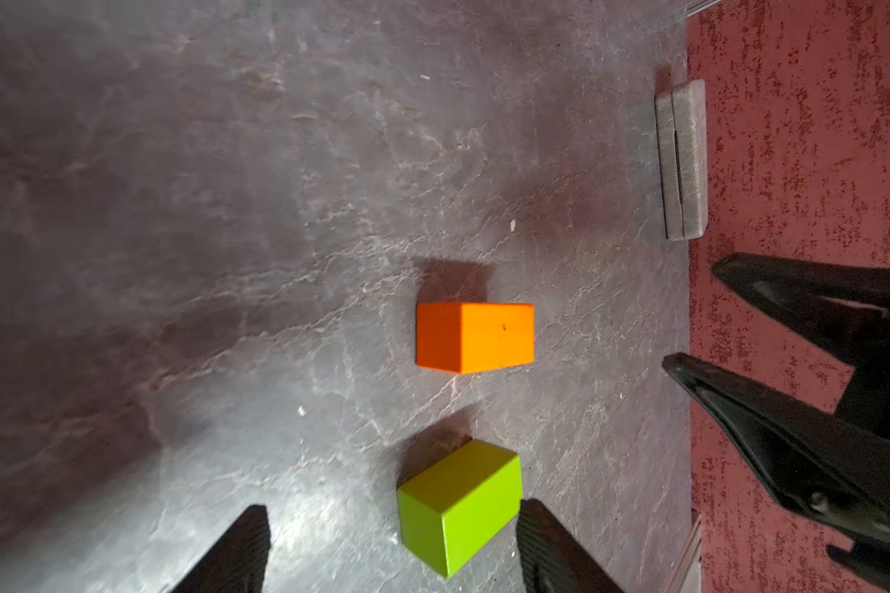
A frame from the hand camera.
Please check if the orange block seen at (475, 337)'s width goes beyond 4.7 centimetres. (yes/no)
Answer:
no
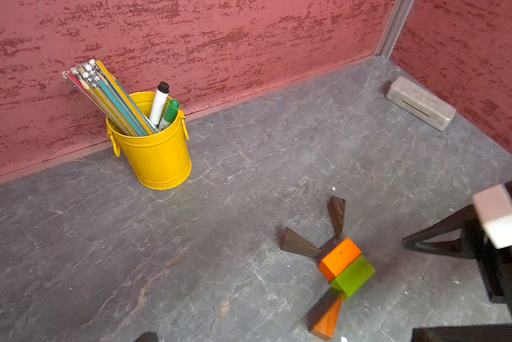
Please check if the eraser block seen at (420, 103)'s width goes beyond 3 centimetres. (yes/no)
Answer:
yes
